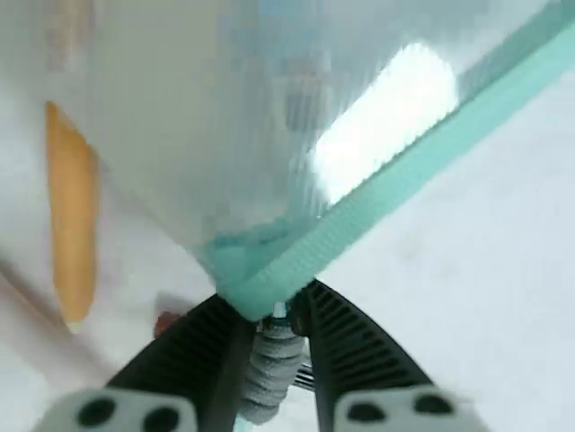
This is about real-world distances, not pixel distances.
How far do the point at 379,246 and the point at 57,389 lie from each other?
126mm

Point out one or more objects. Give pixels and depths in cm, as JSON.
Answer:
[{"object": "yellow pen", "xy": [71, 217], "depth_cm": 11.8}]

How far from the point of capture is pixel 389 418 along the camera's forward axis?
0.07 m

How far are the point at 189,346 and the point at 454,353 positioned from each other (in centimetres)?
11.8

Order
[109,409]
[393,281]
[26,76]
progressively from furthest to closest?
[393,281] → [26,76] → [109,409]

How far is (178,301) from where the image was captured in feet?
0.46

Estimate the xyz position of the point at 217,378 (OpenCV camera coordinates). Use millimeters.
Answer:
(-17, 35, 88)

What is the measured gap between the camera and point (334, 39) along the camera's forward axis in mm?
117

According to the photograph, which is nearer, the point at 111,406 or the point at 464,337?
the point at 111,406

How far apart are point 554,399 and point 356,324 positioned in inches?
5.66

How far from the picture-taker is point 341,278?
148 millimetres

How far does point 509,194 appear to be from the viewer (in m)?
0.15

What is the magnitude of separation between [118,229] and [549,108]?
5.83 inches

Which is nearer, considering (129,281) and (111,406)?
(111,406)

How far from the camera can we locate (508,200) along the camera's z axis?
14.8cm

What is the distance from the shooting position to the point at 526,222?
152 millimetres

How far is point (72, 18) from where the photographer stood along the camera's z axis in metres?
0.10

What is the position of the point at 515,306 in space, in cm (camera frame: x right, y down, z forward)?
(8.9, 3.6, 16.5)
